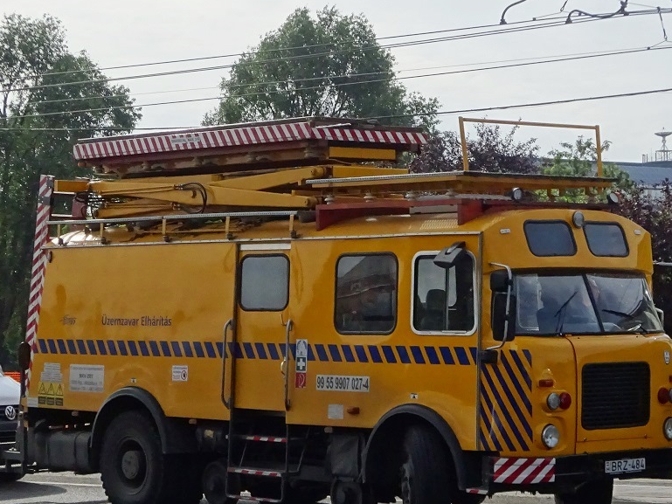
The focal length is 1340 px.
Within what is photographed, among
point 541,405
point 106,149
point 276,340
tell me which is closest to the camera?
point 541,405

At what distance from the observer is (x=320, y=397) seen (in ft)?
40.0

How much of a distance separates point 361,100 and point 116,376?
53.3 m

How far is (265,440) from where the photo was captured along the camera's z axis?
41.8 feet

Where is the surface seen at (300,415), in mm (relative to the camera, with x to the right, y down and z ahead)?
(-330, 1505, 12361)

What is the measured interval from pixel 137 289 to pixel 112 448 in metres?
1.70

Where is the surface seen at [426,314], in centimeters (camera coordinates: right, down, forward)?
(77, 54, 1147)

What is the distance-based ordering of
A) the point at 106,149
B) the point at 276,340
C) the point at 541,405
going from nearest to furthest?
1. the point at 541,405
2. the point at 276,340
3. the point at 106,149

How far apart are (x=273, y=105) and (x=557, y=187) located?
182ft

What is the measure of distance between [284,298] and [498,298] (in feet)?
8.55

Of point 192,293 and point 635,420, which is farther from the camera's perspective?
point 192,293

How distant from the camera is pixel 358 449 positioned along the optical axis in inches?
468

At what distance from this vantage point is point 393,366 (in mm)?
11607

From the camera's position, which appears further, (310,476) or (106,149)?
(106,149)

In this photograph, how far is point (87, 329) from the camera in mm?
14598

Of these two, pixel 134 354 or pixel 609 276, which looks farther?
pixel 134 354

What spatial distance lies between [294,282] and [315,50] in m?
57.8

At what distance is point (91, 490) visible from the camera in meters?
16.3

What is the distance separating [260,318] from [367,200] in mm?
1515

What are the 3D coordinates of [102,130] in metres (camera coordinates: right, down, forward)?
(-10.20, -5.31, 59.01)

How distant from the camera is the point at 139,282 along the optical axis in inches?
554

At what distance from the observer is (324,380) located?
12.2 m

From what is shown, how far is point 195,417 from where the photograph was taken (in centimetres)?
1338
